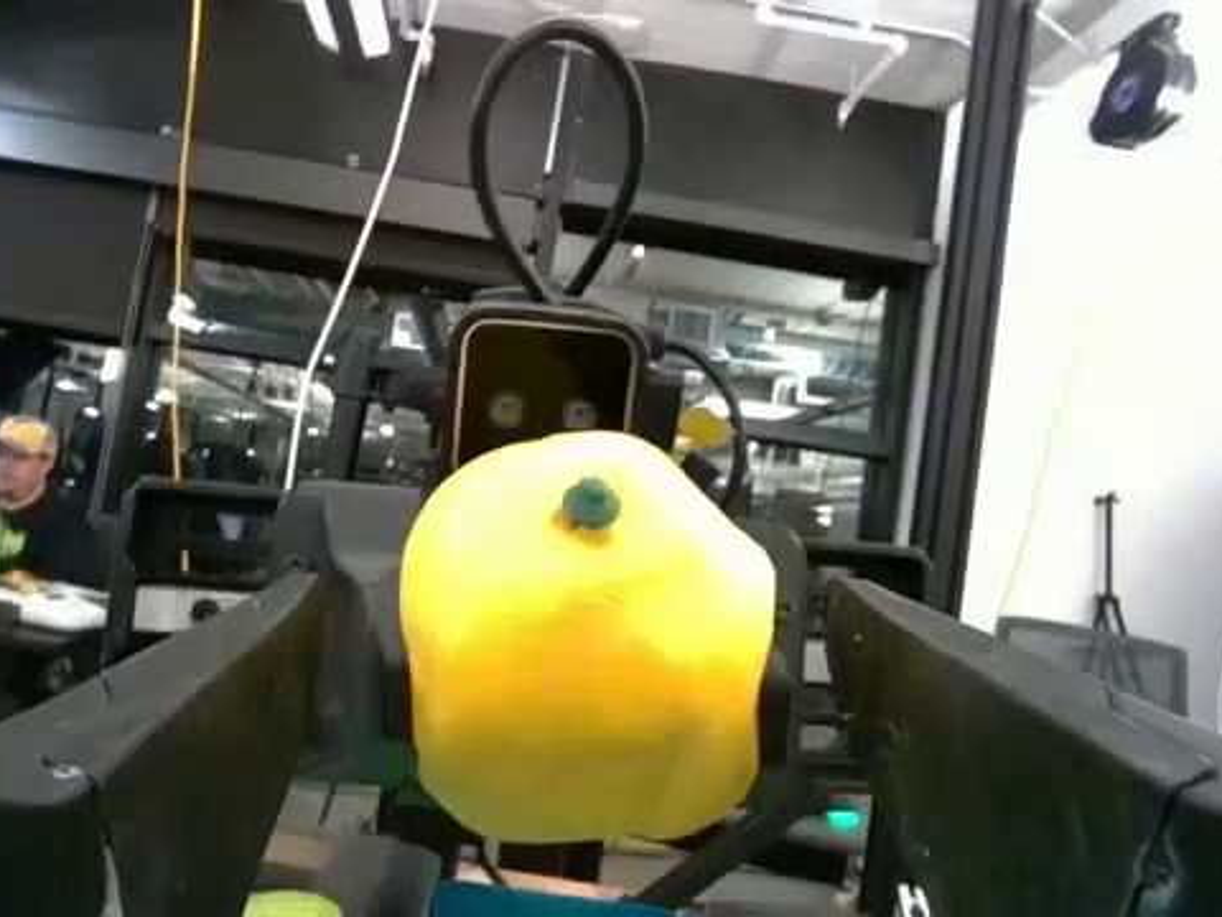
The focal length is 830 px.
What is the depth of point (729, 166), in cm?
330.7
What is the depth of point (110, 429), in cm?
333.3
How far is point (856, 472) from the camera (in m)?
3.515
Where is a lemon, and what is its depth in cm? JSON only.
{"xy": [589, 584], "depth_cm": 8.7}
